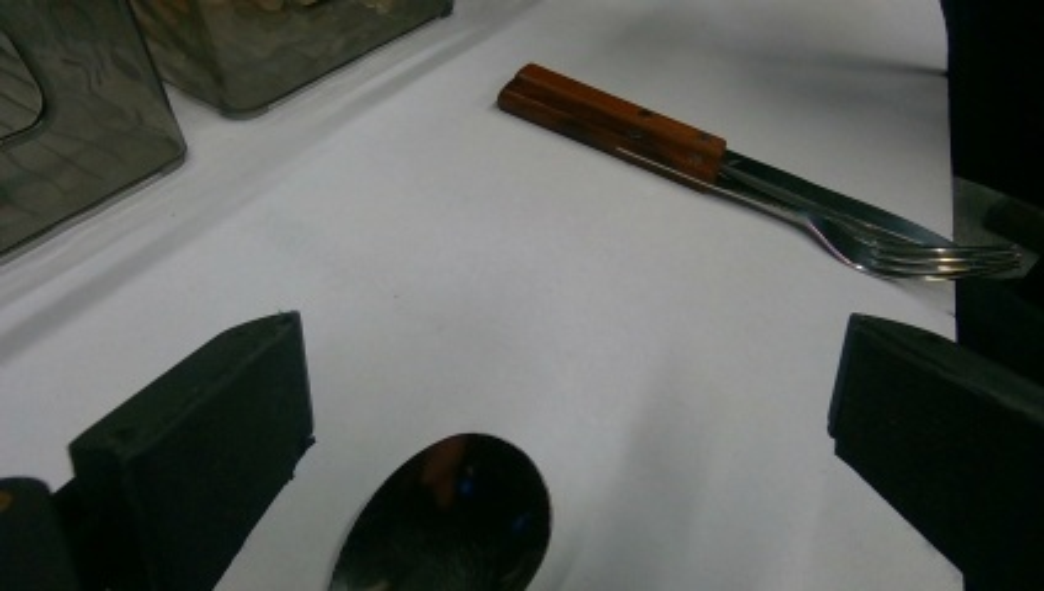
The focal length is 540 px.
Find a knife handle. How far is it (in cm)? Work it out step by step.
Location: (675, 151)
Endpoints: (509, 83), (717, 167)
Apparent size = sqrt((717 - 509)**2 + (167 - 83)**2) = 224 px
Actual size ~ 9.6 cm
Distance from the camera = focal length * actual size / apparent size = 540 * 9.6 / 224 = 23.1 cm
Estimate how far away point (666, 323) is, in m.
0.17
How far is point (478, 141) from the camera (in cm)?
22.1
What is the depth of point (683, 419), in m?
0.15
